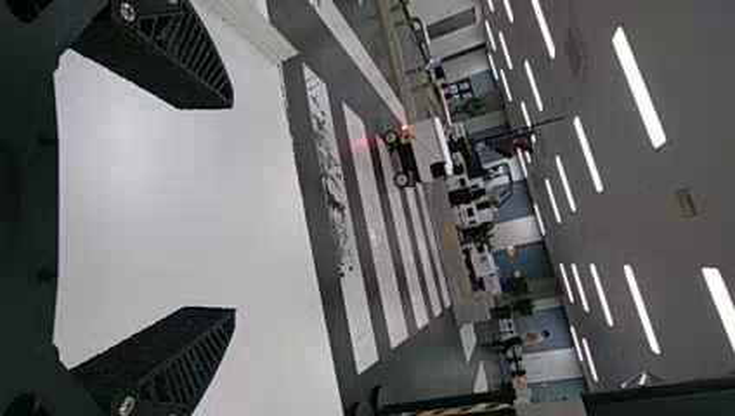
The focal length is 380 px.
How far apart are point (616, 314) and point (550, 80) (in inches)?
178.52

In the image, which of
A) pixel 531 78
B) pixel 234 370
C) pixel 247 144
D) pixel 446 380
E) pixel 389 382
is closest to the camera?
pixel 234 370

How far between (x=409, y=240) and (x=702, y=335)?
10.269 feet

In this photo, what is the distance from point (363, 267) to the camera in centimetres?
294.2

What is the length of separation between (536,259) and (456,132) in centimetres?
736.0

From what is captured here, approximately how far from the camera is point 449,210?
323.10 inches

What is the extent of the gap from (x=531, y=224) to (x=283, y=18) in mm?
13651

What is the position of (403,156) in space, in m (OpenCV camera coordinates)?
(0.374, -0.626, 4.768)

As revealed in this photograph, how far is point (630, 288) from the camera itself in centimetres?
565.5

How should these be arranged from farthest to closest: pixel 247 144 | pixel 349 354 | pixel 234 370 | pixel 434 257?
1. pixel 434 257
2. pixel 349 354
3. pixel 247 144
4. pixel 234 370

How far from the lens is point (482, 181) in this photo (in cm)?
995.8

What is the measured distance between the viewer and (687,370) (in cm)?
436.4

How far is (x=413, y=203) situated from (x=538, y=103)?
504.8cm

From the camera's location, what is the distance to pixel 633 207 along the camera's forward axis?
470.4 cm

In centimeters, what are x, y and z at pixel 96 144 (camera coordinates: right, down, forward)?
(-24.0, -5.3, 32.3)

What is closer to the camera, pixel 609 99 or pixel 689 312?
pixel 689 312

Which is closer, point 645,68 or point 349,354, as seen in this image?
point 349,354

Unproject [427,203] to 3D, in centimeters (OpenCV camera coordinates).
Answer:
(94.3, -4.7, 661.0)

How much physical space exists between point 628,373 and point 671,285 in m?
3.84

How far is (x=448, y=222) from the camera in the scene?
7714 mm

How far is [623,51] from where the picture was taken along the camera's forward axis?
3719 mm

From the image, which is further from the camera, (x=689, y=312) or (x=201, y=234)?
(x=689, y=312)

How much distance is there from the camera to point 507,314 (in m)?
13.93
